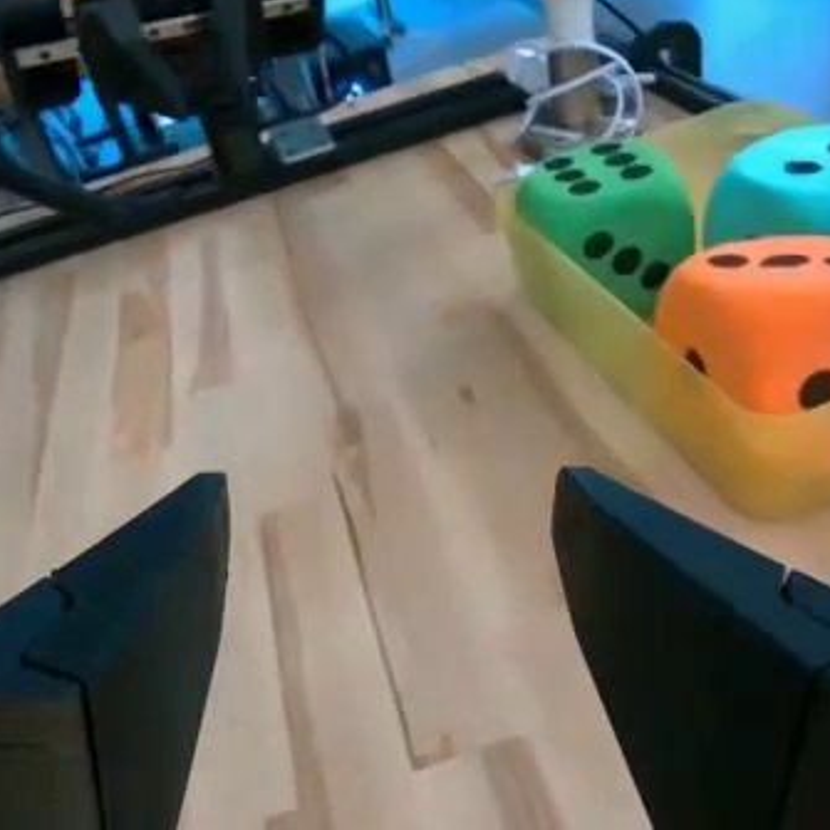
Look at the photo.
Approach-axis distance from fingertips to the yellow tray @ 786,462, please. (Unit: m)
Approximately 0.182 metres.
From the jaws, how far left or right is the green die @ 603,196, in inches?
That's 5.1 inches to the right.
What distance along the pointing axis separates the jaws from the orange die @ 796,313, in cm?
19.3 centimetres or so.
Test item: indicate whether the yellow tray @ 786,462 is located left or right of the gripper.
It's right for the yellow tray @ 786,462.
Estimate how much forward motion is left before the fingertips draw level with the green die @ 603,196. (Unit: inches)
Something like 13.2 inches.
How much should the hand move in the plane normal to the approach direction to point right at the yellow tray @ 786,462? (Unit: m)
It's 0.162 metres to the right and 0.081 metres down.
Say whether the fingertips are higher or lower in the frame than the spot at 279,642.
The fingertips are higher in the frame.
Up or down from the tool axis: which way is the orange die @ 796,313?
To aim directly at the orange die @ 796,313, the end effector must shift, in its own frame, down.
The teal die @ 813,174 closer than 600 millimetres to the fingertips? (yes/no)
yes
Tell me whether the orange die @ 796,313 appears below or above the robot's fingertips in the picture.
The orange die @ 796,313 appears above the robot's fingertips in the picture.
